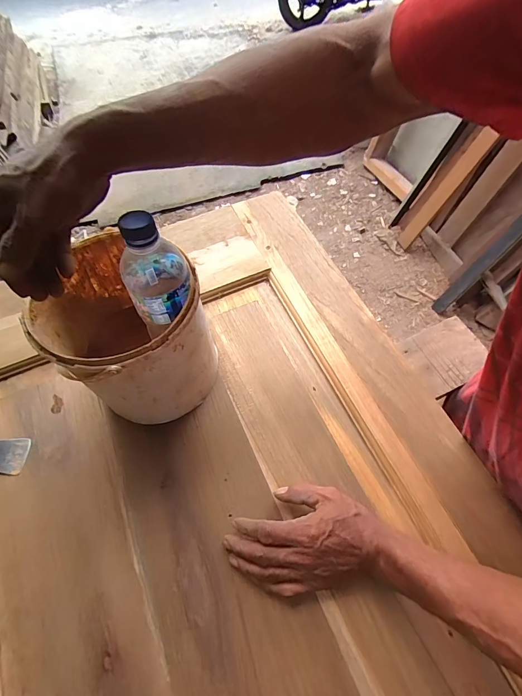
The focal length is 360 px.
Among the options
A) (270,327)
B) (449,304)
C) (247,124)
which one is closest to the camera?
(247,124)

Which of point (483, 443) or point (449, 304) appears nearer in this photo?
point (483, 443)

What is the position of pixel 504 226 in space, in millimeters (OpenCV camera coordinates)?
(998, -500, 1480)

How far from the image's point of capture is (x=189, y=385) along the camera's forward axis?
0.454 meters

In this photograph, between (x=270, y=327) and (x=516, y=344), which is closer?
(x=516, y=344)

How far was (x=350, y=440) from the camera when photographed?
477mm

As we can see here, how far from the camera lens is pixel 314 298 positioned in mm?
584

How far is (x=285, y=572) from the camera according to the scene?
0.379m

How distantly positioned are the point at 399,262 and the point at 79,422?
155.6cm

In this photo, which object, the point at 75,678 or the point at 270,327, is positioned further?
the point at 270,327

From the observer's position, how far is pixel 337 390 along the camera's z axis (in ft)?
1.680

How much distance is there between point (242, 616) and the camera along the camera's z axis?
39.1 centimetres

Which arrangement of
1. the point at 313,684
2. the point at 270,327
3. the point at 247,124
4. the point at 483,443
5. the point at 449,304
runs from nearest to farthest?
the point at 247,124 → the point at 313,684 → the point at 483,443 → the point at 270,327 → the point at 449,304

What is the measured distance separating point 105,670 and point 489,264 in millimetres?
1524

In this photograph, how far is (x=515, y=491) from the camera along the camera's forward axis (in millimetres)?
398

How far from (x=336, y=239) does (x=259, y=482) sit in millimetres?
1531

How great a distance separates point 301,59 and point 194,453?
0.428m

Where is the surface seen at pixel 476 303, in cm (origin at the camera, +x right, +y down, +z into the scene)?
(89.9, -18.7, 150.5)

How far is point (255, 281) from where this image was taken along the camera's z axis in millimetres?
613

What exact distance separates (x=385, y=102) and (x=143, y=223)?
0.223 metres

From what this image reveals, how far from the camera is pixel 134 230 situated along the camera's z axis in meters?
0.315

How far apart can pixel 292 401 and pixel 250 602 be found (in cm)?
23.9

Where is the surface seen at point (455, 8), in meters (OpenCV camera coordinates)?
(0.116, -0.202, 0.215)
